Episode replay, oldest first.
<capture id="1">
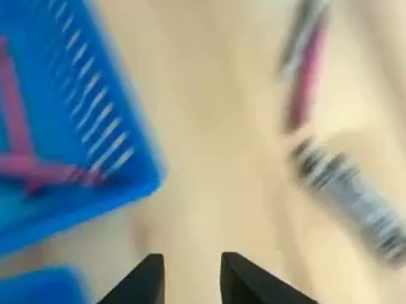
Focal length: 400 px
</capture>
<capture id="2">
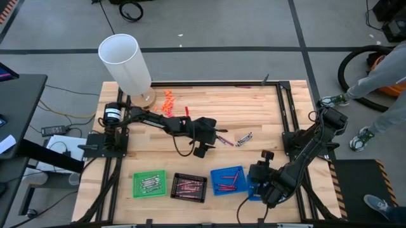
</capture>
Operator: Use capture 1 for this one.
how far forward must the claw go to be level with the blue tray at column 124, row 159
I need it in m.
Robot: 0.067 m.
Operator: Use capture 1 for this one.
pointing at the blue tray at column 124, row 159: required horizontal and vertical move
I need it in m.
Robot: Go 0.025 m left and 0.012 m up.
